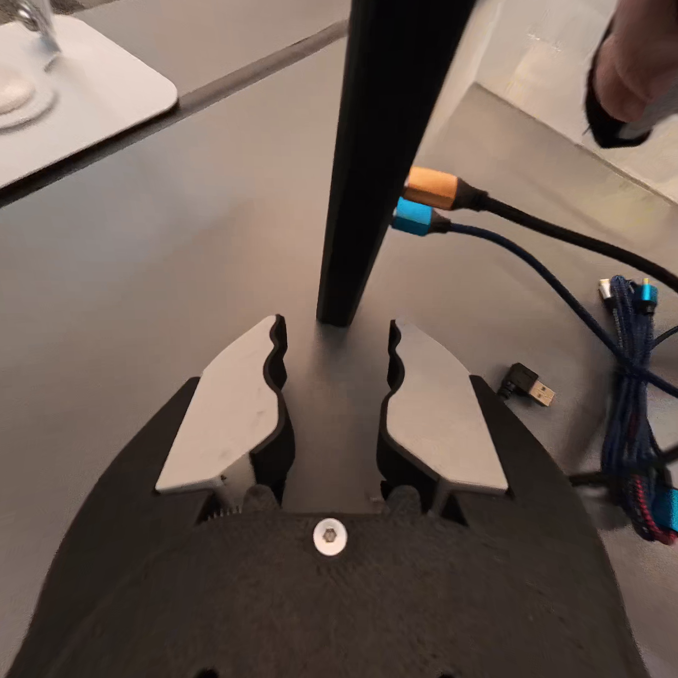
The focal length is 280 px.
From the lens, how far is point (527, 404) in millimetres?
183

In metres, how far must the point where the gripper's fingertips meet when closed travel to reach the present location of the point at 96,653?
0.122

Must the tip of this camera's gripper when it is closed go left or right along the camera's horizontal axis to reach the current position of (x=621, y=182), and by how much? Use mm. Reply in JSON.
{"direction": "right", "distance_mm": 288}

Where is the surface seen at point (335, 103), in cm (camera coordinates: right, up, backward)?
(-0.4, 22.8, -27.5)

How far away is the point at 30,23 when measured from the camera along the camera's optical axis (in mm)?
221

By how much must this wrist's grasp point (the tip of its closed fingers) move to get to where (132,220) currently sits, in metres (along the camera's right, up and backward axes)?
(-0.140, 0.072, -0.051)

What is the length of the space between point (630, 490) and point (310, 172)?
29.4 centimetres

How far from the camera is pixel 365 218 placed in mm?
101

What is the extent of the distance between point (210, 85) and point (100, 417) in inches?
11.60

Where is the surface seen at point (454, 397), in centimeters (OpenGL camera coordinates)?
(3.4, -1.7, -8.4)

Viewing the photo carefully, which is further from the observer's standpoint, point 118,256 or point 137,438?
point 118,256

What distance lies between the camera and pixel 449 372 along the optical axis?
93 mm

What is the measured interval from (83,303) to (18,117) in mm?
163

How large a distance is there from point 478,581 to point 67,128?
340 mm

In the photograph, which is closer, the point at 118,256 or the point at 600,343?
the point at 118,256

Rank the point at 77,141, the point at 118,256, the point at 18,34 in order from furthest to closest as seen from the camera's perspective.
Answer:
1. the point at 18,34
2. the point at 77,141
3. the point at 118,256

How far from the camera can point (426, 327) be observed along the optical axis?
0.194 metres

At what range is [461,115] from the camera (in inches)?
11.69

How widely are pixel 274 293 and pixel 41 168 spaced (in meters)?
0.184

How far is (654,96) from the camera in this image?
0.326 ft

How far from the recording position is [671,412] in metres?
0.194

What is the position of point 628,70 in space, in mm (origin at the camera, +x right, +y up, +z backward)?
(104, 97, -103)

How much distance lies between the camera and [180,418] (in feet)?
0.252

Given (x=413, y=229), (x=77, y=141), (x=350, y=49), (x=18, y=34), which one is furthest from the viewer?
(x=18, y=34)

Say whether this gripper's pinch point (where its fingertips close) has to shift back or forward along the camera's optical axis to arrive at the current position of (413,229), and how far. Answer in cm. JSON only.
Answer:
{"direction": "back", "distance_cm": 2.8}

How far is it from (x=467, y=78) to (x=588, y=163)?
0.165 meters

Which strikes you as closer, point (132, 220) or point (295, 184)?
point (132, 220)
